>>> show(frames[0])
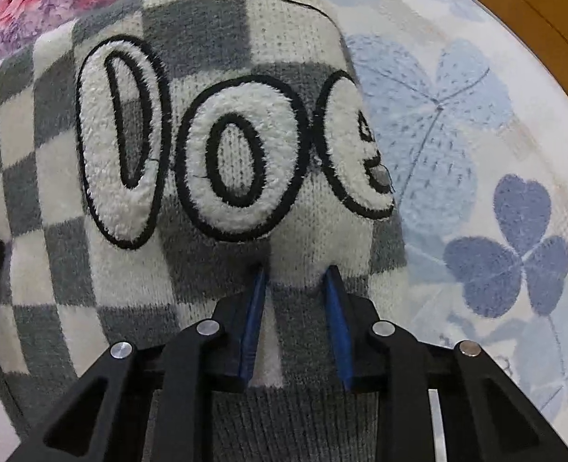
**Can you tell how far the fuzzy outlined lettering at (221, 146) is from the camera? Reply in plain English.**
The z-distance from the camera to the fuzzy outlined lettering at (221, 146) is 125 mm.

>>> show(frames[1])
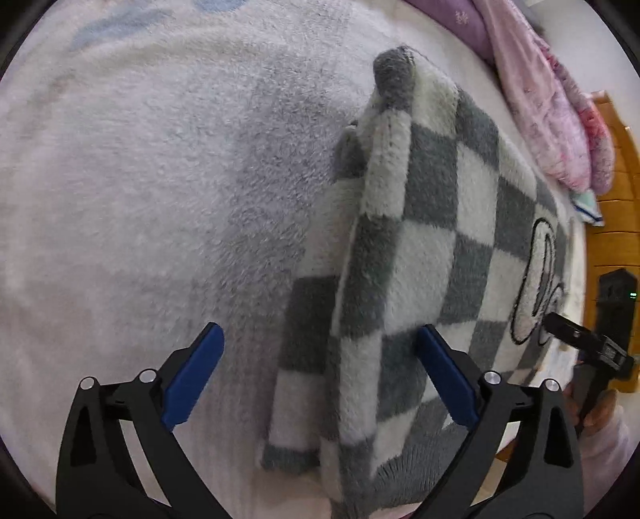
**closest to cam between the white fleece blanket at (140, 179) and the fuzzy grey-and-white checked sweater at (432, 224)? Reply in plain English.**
Weighing the white fleece blanket at (140, 179) against the fuzzy grey-and-white checked sweater at (432, 224) for camera distance, the nearer is the fuzzy grey-and-white checked sweater.

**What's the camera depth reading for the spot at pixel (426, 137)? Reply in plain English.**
The z-distance from the camera to the spot at pixel (426, 137) is 92 mm.

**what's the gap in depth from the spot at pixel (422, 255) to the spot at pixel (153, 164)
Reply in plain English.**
The offset in depth of the spot at pixel (153, 164) relative to the spot at pixel (422, 255) is 34 mm.

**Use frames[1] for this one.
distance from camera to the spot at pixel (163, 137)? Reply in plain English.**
The camera depth at the spot at pixel (163, 137) is 134 mm.

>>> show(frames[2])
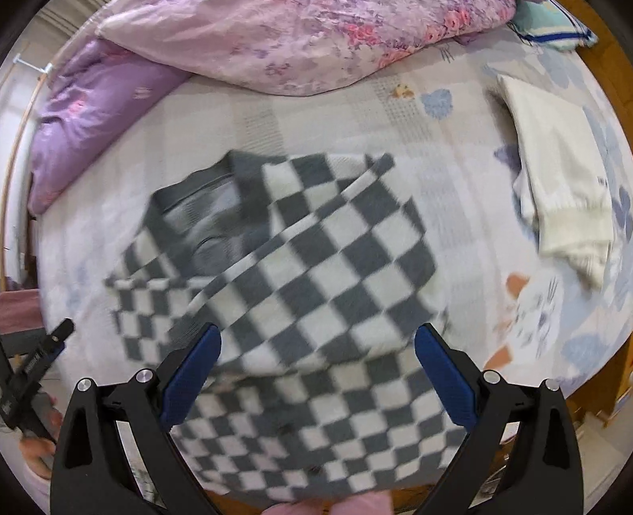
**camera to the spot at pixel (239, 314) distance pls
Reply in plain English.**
Relative to the camera, the spot at pixel (239, 314) sits at a depth of 364 mm.

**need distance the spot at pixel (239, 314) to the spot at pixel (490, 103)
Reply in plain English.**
The segment joining the spot at pixel (239, 314) and the spot at pixel (490, 103) has a length of 585 mm.

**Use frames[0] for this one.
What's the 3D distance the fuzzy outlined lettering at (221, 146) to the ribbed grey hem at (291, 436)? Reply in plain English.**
A straight line from the fuzzy outlined lettering at (221, 146) to the ribbed grey hem at (291, 436) would be 153 mm long.

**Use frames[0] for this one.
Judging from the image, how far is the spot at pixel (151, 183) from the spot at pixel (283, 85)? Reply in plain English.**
The real-world distance between the spot at pixel (151, 183) and the spot at pixel (283, 85) is approximately 79 mm.

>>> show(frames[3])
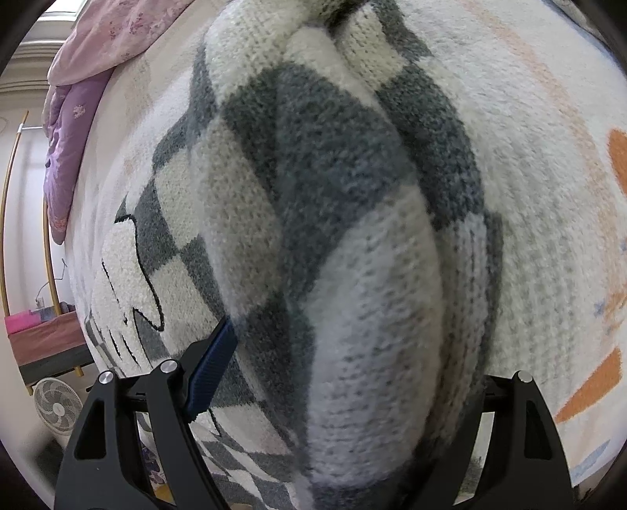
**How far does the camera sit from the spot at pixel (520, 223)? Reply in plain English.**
Along the camera's viewing axis, the spot at pixel (520, 223) is 83 mm out.

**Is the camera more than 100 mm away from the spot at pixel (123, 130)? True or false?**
True

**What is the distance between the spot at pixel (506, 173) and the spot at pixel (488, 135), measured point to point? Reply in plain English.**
The real-world distance between the spot at pixel (506, 173) and the spot at pixel (488, 135) is approximately 19 mm.

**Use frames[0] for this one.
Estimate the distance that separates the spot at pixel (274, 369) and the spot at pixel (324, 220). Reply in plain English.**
The Euclidean distance from the spot at pixel (274, 369) to the spot at pixel (324, 220) measures 76 mm.

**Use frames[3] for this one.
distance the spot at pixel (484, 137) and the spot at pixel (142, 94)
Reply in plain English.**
The spot at pixel (484, 137) and the spot at pixel (142, 94) sit about 348 mm from each other.

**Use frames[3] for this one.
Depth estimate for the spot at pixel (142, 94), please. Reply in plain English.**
The spot at pixel (142, 94) sits 195 mm from the camera.

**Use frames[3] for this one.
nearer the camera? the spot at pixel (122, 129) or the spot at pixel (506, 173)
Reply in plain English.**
Of the spot at pixel (122, 129) and the spot at pixel (506, 173), the lower depth value goes to the spot at pixel (506, 173).

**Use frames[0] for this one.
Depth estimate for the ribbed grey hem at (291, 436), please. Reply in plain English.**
The distance from the camera to the ribbed grey hem at (291, 436) is 128 mm.

